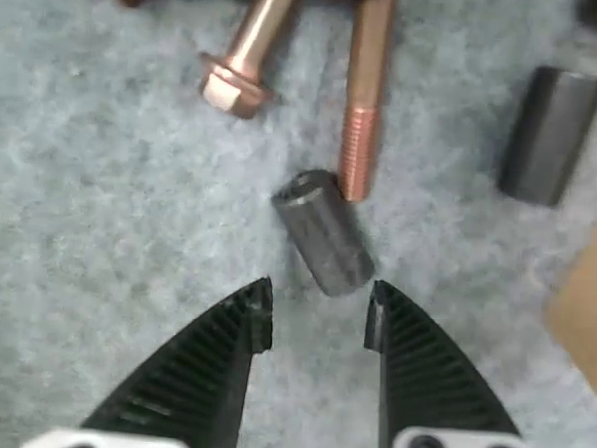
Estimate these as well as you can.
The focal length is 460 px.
Straight-line distance, the surface at (112, 79) to the surface at (108, 130)?
14 millimetres
In this picture, how far from the camera is the sleeve seen at (322, 232)?
132 millimetres
Tell me how far into the scene the surface at (364, 111) sits, measured from the camera.
123 millimetres
